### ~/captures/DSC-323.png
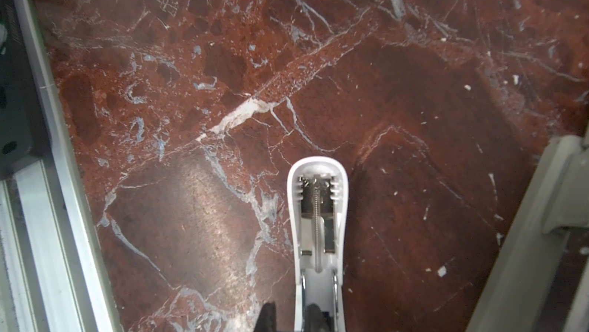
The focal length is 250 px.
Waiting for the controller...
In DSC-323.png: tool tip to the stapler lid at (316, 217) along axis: 3.9 centimetres.
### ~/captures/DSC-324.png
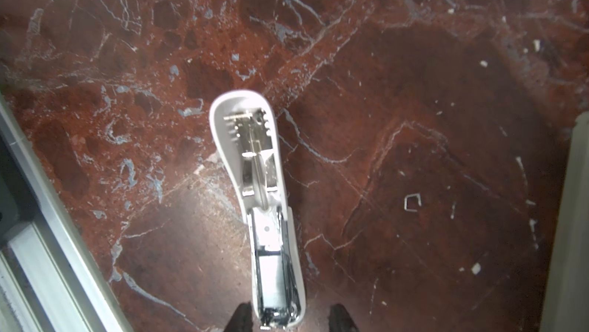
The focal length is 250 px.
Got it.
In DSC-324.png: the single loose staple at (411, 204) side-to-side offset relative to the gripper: Right 6.7 centimetres.
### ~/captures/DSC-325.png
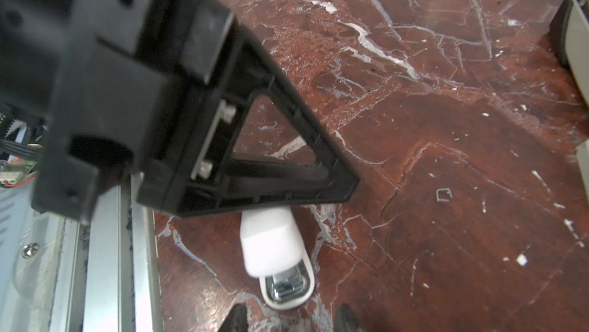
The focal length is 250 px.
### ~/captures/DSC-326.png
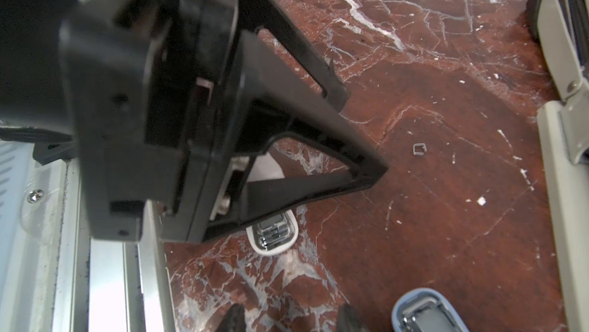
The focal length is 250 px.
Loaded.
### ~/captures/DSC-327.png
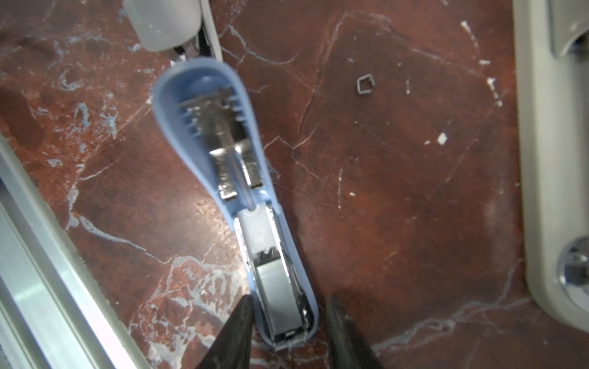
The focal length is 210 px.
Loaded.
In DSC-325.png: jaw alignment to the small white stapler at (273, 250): Left 0.5 centimetres / up 0.8 centimetres.
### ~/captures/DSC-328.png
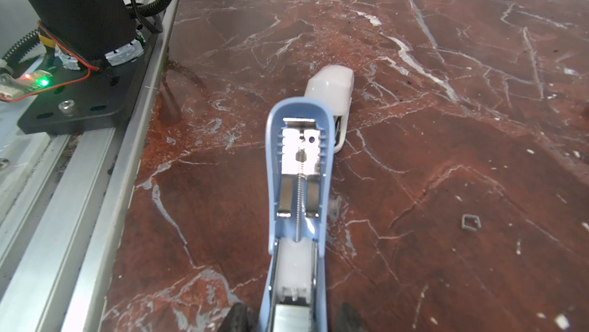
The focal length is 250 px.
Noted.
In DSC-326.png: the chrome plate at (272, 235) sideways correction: Left 0.7 centimetres.
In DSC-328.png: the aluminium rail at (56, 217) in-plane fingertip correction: Left 12.2 centimetres / up 0.7 centimetres.
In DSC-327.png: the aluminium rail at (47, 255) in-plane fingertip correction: Left 13.5 centimetres / up 0.2 centimetres.
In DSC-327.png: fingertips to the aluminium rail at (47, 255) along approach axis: 2.8 centimetres.
